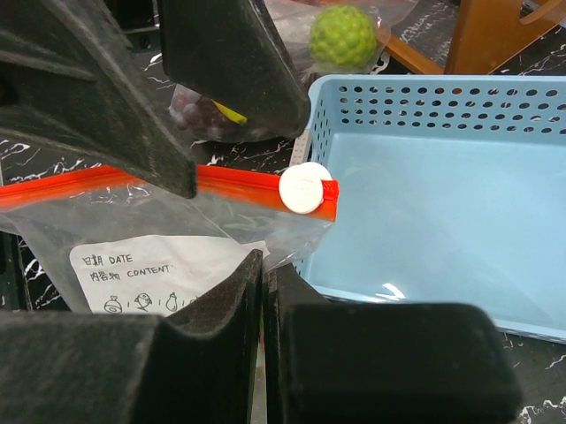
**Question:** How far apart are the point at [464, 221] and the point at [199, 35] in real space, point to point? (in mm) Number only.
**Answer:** 302

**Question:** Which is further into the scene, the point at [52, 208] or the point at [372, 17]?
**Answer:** point at [372, 17]

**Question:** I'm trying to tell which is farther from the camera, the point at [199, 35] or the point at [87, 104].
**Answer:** point at [199, 35]

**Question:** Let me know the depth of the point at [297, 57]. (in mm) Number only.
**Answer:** 361

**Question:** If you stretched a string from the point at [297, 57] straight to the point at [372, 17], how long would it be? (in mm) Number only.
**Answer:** 106

